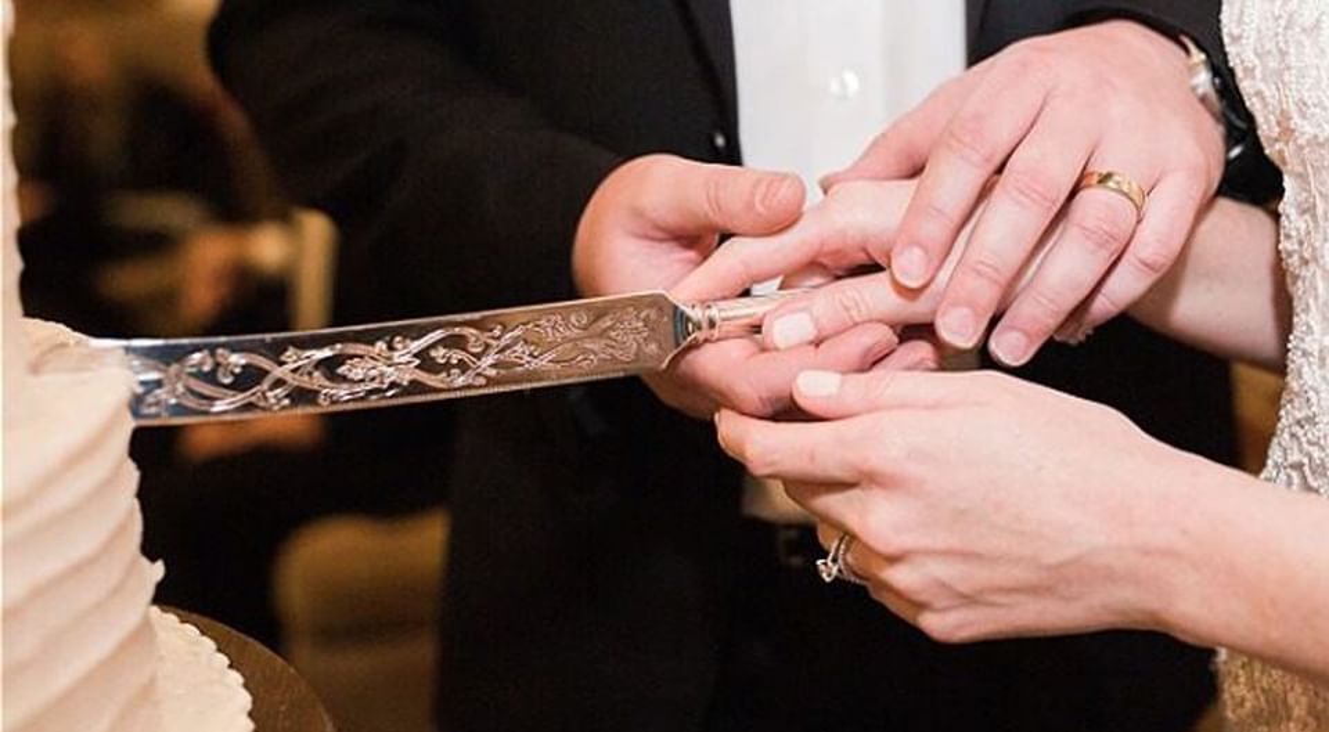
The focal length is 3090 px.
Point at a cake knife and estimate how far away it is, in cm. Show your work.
Pixel: (407, 357)
Endpoints: (36, 368), (795, 291)
Span in the image = √((795 − 36)² + (368 − 291)²) = 763 px
True span ≈ 25.0 cm
Distance = focal length × true span / span in the image = 3090 × 25.0 / 763 = 101.2 cm
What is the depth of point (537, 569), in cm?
135.0
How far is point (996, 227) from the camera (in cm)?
110.5
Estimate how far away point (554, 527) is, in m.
1.341
